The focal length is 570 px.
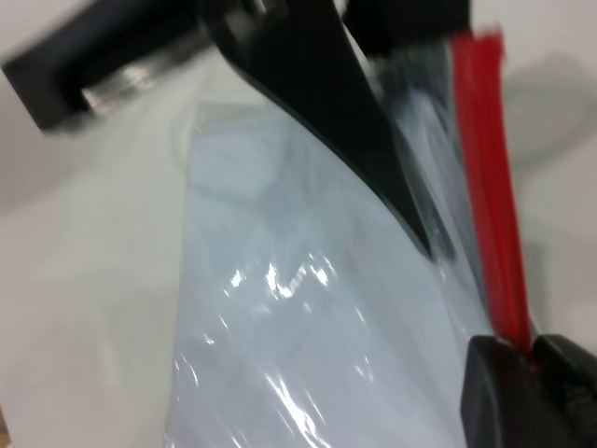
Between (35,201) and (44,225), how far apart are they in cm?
1.9

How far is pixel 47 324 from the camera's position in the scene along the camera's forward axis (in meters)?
0.332

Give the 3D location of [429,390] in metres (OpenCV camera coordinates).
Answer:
(0.057, 0.068, 0.241)

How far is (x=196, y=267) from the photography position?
30.1cm

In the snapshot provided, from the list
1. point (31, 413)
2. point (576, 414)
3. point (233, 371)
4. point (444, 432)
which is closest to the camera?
point (576, 414)

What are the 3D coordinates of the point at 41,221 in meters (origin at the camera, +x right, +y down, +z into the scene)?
(-0.155, -0.004, 0.352)

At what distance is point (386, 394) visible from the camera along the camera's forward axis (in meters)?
0.247

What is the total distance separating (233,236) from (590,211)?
165 millimetres

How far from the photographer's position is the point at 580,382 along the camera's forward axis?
104 millimetres

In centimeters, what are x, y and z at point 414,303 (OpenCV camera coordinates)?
(5.4, 3.3, 25.1)

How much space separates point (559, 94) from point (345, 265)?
0.391 ft

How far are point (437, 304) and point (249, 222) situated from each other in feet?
0.342

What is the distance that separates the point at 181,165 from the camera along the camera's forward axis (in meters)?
0.320

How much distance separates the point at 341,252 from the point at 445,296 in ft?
0.171

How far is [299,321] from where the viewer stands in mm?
271

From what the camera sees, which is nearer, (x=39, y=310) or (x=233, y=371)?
(x=233, y=371)

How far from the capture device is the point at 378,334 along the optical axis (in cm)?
25.4

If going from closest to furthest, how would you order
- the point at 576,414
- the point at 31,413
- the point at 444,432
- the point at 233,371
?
the point at 576,414, the point at 444,432, the point at 233,371, the point at 31,413

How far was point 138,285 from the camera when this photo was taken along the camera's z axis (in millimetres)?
312

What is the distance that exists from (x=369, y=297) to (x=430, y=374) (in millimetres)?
42

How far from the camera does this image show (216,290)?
293 mm

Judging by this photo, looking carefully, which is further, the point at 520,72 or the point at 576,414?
the point at 520,72
